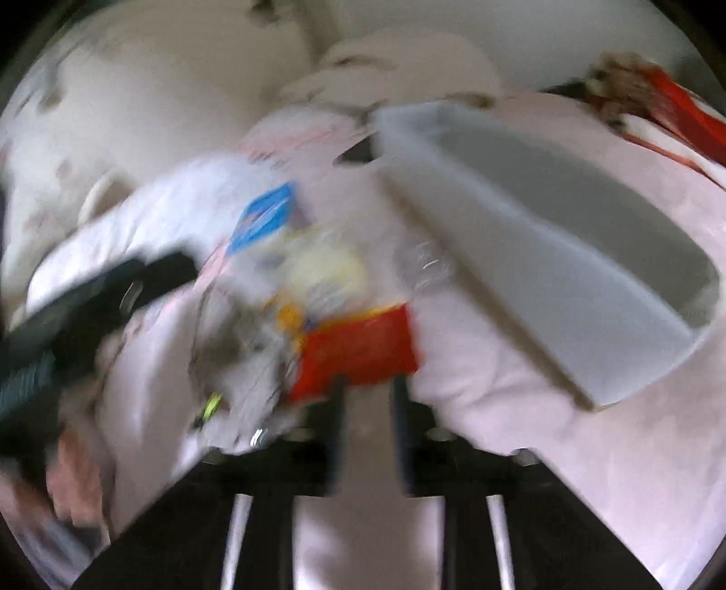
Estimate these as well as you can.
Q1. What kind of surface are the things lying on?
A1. They are lying on a pale pinkish cloth that looks like bedding.

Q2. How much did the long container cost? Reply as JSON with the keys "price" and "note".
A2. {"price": null, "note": "The photo can't show what it cost, so I can't tell."}

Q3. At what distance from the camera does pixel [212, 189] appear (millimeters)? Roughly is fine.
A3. 395

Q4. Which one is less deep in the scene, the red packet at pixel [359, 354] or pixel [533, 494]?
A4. pixel [533, 494]

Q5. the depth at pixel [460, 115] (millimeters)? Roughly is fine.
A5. 254

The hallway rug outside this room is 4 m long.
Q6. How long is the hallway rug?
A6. 4 m

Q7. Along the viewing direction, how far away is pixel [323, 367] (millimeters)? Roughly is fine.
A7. 184

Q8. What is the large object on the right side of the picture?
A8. A long grey-white open bin

